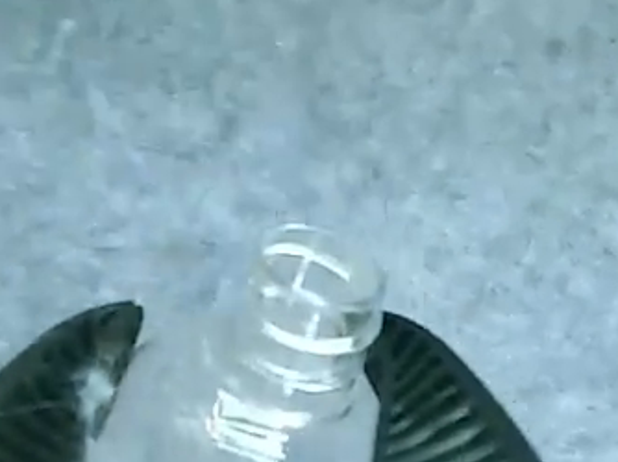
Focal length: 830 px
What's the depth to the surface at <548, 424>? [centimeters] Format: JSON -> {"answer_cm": 22.2}
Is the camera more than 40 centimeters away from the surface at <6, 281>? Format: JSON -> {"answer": false}
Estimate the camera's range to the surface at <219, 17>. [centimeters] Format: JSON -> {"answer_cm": 18.4}
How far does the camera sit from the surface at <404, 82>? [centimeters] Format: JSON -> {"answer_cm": 19.7}
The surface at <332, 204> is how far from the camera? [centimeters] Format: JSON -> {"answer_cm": 19.8}
